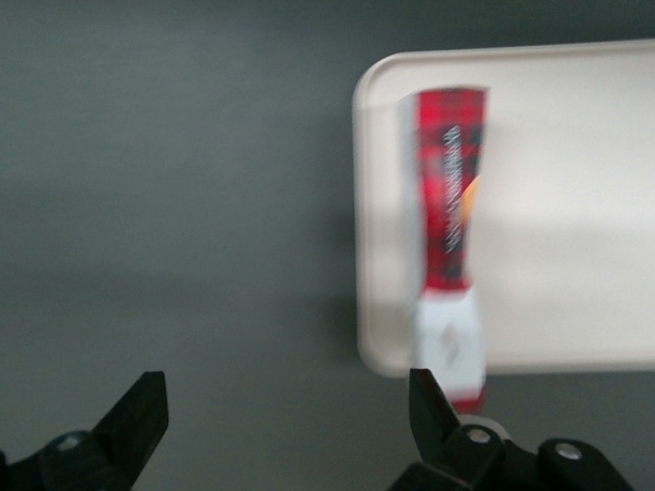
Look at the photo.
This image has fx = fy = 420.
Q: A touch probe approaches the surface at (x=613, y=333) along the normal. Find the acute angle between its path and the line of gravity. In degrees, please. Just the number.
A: 0
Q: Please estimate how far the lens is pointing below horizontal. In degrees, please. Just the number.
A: 77
